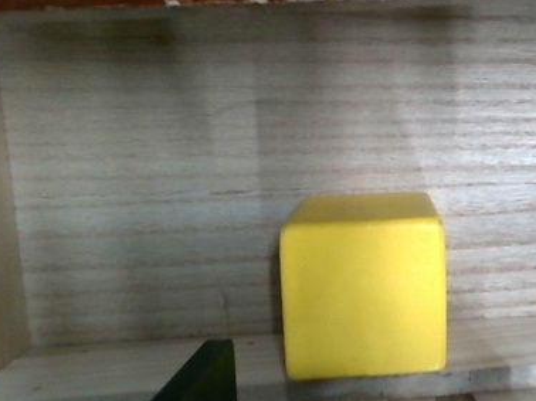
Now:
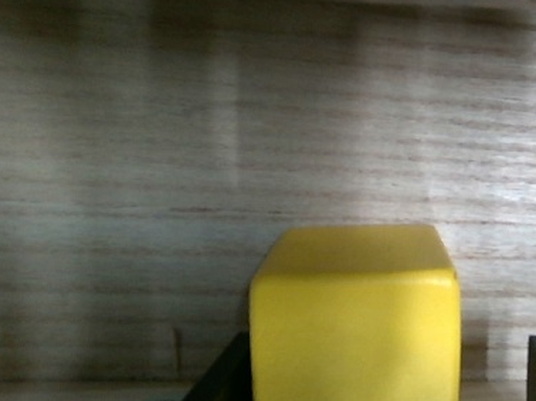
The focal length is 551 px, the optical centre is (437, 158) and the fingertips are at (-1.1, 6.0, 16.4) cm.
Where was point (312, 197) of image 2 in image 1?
[325, 174]
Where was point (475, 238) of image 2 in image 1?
[464, 198]
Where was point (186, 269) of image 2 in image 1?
[227, 242]
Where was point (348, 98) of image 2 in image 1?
[347, 90]
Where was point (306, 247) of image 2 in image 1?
[321, 209]
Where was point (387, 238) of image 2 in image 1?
[388, 201]
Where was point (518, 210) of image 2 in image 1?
[497, 172]
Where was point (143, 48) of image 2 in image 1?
[179, 64]
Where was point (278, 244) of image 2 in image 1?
[297, 209]
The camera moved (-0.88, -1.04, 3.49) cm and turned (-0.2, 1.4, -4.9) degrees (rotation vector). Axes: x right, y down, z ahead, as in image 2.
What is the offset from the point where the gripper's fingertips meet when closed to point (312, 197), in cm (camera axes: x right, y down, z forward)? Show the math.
Same point in image 1: (325, 174)
Lens distortion: small
Without the rotation = (325, 174) rotated by (0.2, -1.4, 4.9) degrees = (310, 162)
Shift in y = 162 - 197 = -35 px
Pixels from centre = 162 - 158 = 4 px
Depth = (focal length * move down - pixels from centre * move ahead) / shift = (551 * (-1.04) - 4 * 3.49) / (-35) = (-573.04 - 13.96) / (-35) = -587 / (-35) = 16.8 cm
Right of the camera = (x - centre x) * depth / focal length = (312 - 437) * 16.8 / 551 = -3.8 cm
Down from the camera = (y - centre y) * depth / focal length = (197 - 158) * 16.8 / 551 = 1.2 cm
From the fingertips = (right, down, depth) - fingertips = (-3.8, 1.2, 16.8) - (-1.1, 6.0, 16.4) = (-2.7, -4.8, 0.4) cm
Between the fingers? no
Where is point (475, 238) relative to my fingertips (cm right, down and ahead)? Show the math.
Same point in image 1: (464, 198)
Lens distortion: small
Without the rotation = (464, 198) rotated by (0.2, -1.4, 4.9) degrees = (447, 198)
Shift in y = 198 - 238 = -40 px
Pixels from centre = 198 - 158 = 40 px
Depth = (focal length * move down - pixels from centre * move ahead) / shift = (551 * (-1.04) - 40 * 3.49) / (-40) = (-573.04 - 139.6) / (-40) = -712.64 / (-40) = 17.8 cm
Right of the camera = (x - centre x) * depth / focal length = (475 - 437) * 17.8 / 551 = 1.2 cm
Down from the camera = (y - centre y) * depth / focal length = (238 - 158) * 17.8 / 551 = 2.6 cm
From the fingertips = (right, down, depth) - fingertips = (1.2, 2.6, 17.8) - (-1.1, 6.0, 16.4) = (2.3, -3.4, 1.4) cm
Between the fingers? no
